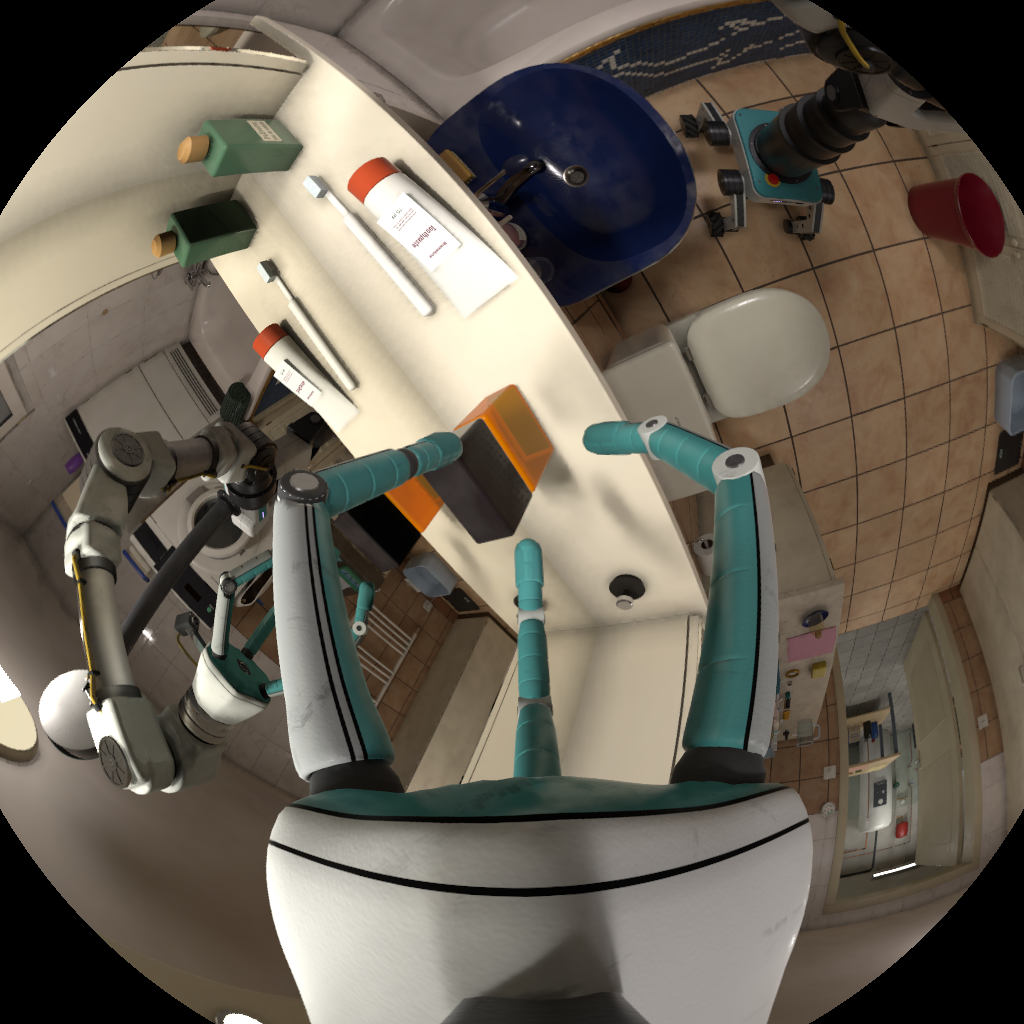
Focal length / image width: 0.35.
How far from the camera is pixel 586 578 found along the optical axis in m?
0.381

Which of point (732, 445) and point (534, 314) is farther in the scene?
point (732, 445)

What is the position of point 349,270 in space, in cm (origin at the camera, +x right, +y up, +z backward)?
(-13.8, 20.5, -23.3)

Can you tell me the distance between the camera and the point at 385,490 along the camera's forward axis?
117 mm

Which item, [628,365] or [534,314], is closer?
[534,314]

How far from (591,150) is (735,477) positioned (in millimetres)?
813

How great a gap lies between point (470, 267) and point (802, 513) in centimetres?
138.6

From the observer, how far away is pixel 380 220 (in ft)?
0.565

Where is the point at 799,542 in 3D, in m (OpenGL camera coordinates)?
(0.995, -0.106, -0.952)

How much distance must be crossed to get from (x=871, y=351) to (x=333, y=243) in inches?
72.41

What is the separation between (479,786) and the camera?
0.027m

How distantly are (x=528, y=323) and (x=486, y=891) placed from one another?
0.266 m

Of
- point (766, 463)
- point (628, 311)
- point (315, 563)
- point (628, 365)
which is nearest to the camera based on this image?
point (315, 563)

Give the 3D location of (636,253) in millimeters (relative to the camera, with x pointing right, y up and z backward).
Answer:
(224, 466, -498)

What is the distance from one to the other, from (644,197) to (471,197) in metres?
0.567

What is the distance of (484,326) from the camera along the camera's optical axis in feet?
0.784

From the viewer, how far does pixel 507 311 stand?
0.226 meters

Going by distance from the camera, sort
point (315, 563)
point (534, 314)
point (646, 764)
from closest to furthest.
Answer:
point (315, 563), point (534, 314), point (646, 764)

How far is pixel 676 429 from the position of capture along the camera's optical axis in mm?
113

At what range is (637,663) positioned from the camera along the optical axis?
0.355 m

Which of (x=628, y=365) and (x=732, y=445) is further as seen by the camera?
(x=732, y=445)

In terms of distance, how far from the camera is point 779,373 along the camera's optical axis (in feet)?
2.600

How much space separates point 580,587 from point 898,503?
85.71 inches
